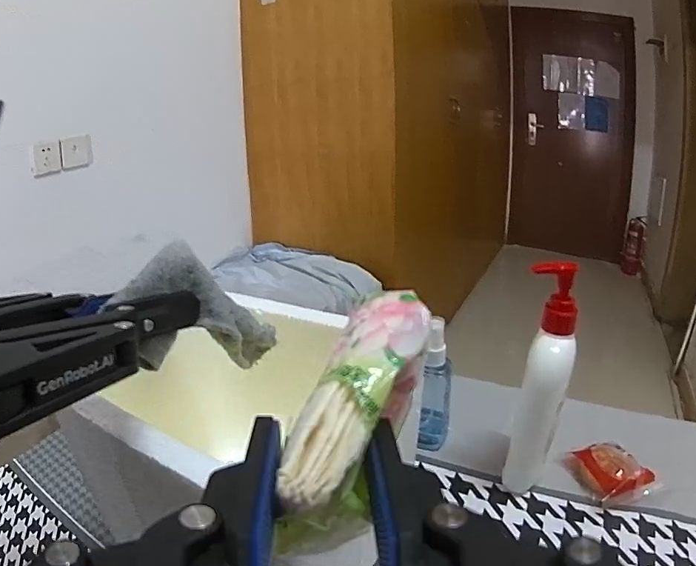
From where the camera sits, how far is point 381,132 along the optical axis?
137.2 centimetres

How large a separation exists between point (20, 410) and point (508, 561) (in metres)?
0.128

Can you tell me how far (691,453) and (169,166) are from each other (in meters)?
1.447

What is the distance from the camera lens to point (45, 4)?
806mm

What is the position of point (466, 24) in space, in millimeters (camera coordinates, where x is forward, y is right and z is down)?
(1962, 604, -1298)

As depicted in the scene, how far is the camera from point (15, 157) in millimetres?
861

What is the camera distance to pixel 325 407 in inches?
4.12

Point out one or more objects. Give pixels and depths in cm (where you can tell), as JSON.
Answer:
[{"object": "red snack packet", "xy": [610, 469], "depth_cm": 33.5}, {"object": "houndstooth-covered table", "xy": [691, 558]}, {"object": "box", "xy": [169, 447], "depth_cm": 18.5}, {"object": "cloth", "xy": [218, 306], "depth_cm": 22.9}, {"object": "white pump bottle", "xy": [543, 395], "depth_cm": 31.6}, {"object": "small blue spray bottle", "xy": [434, 395], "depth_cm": 40.6}]

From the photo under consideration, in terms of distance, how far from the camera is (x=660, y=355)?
6.401 feet

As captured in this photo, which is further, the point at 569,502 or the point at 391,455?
the point at 569,502

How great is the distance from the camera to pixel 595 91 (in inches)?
117.23

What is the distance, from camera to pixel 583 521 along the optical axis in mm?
309

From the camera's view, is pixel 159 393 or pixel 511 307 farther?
pixel 511 307

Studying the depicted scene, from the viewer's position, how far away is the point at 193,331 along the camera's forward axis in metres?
0.320

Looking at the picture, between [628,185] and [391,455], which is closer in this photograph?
[391,455]

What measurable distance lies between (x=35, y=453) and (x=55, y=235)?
81.9 centimetres

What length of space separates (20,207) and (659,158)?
141.81 inches

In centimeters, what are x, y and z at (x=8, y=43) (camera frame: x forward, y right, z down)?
(75.5, -80.5, -60.6)
